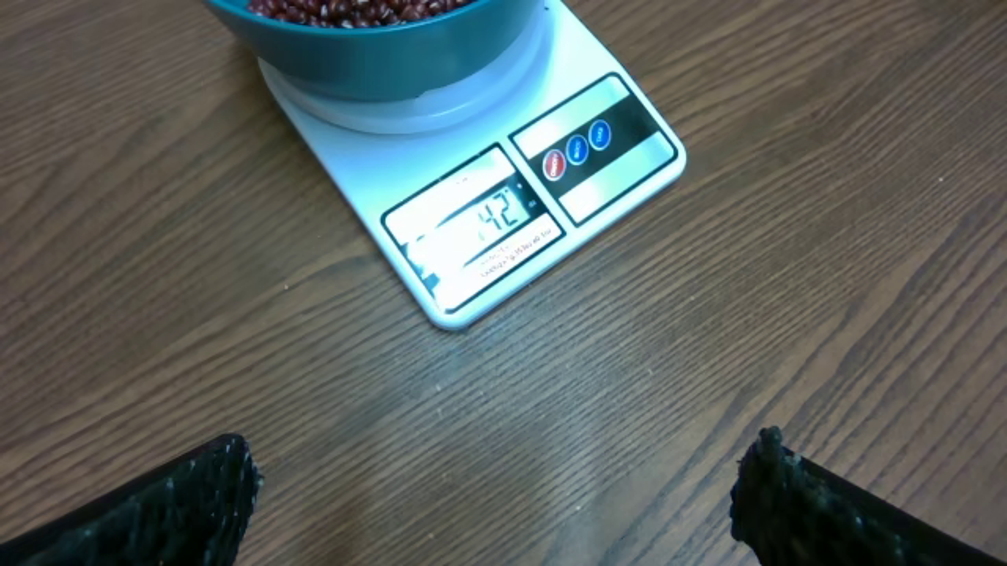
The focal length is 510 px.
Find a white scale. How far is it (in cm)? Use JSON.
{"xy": [488, 172], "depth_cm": 24.2}
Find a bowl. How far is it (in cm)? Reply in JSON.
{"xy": [372, 63], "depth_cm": 18.3}
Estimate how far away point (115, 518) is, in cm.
6.4
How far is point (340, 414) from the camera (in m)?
0.227
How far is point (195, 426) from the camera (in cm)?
22.3
